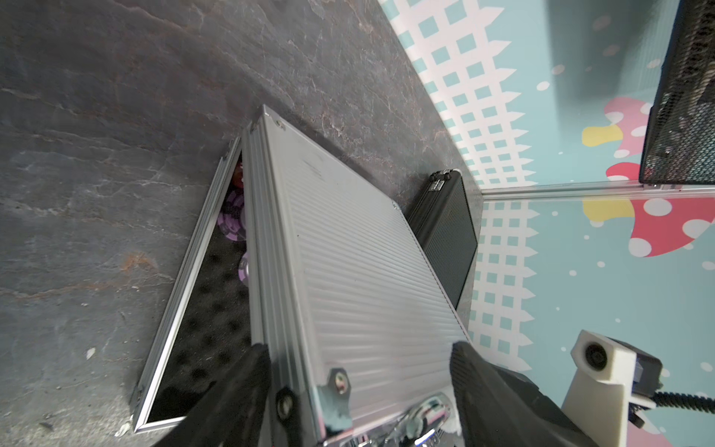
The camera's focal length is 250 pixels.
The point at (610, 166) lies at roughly 65.5 cm from the camera.
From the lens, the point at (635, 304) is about 60.5 cm away.
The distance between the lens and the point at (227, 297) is 20.9 cm.
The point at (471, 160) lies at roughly 78.3 cm from the camera.
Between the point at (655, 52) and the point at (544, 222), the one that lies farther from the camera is the point at (544, 222).
